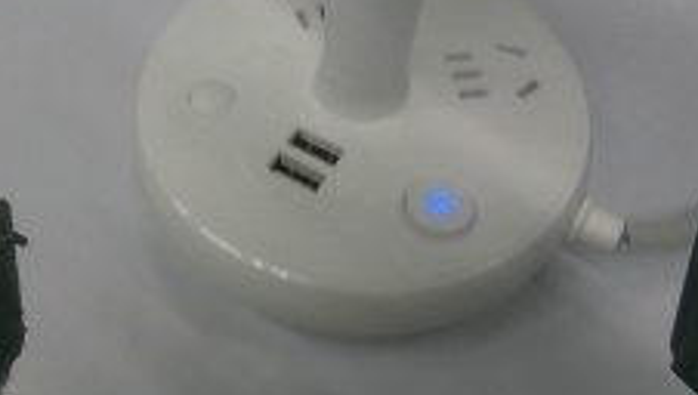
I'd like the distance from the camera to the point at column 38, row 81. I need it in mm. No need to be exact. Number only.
202

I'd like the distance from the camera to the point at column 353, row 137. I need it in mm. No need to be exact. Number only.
163

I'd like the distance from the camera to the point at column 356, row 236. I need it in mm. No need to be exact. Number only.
150

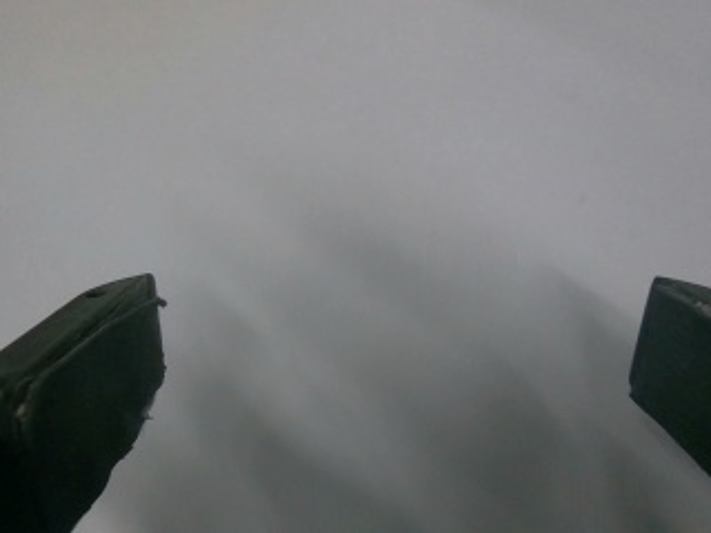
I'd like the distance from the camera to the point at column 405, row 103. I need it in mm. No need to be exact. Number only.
162

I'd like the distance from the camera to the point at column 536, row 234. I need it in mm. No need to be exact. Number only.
138

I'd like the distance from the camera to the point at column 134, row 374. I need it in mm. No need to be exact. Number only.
76

